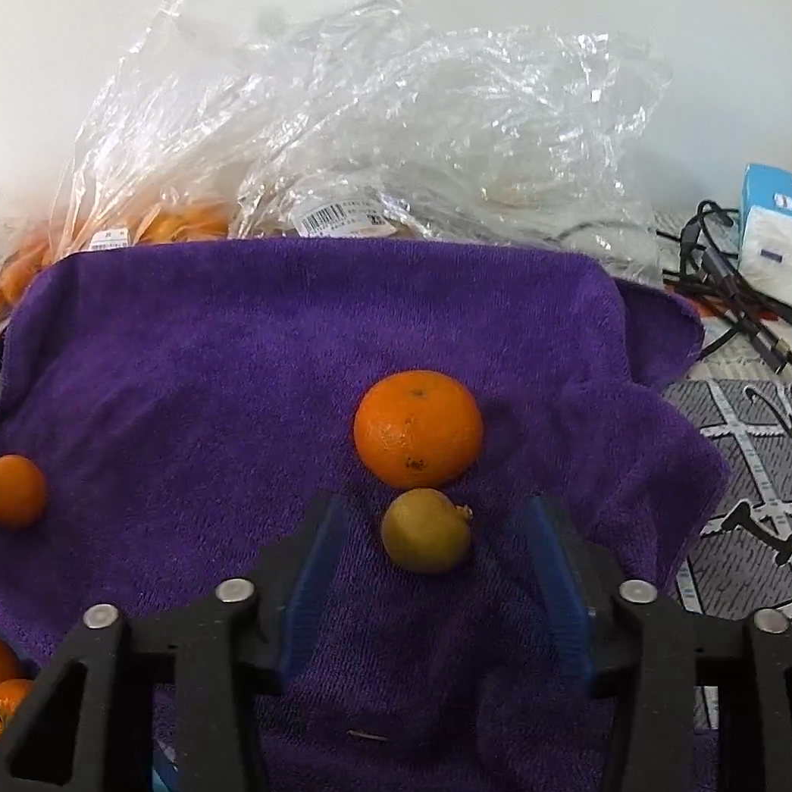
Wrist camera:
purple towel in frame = Y.
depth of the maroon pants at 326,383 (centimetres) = Not in the image.
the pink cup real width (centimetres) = Not in frame.
